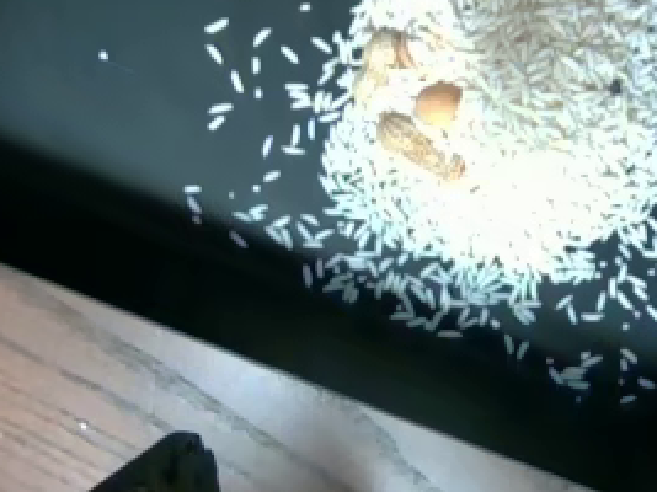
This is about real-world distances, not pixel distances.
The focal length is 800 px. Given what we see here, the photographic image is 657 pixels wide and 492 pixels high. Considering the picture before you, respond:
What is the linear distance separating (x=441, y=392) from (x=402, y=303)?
0.030 metres

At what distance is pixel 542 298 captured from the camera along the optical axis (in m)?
0.232

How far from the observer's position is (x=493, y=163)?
0.223 meters

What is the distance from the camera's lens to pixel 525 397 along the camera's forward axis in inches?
9.17

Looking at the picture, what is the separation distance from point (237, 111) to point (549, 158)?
90mm

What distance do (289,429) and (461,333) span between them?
6.4 cm

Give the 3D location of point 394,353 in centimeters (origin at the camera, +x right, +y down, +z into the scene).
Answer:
(2.0, 3.1, 23.6)

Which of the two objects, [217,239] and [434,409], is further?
[217,239]

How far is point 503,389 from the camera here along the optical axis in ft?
0.768

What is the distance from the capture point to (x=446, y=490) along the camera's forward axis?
0.841 feet

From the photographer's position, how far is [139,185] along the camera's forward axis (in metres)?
0.246

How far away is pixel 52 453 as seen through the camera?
0.910 ft

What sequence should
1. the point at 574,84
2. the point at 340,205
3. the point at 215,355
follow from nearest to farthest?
the point at 574,84
the point at 340,205
the point at 215,355

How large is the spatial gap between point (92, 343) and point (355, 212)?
0.309ft

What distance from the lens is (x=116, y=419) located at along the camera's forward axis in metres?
0.270

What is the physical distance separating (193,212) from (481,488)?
124 millimetres

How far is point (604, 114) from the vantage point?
0.214 meters

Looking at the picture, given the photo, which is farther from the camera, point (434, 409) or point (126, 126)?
point (126, 126)

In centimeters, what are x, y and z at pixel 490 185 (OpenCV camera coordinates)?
(4.7, -1.7, 22.5)

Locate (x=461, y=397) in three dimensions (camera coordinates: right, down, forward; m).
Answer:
(0.038, 0.042, 0.224)

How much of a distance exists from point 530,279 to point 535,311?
1.0 cm

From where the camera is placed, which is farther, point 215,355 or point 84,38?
point 215,355

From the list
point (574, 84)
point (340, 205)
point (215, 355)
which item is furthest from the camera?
point (215, 355)
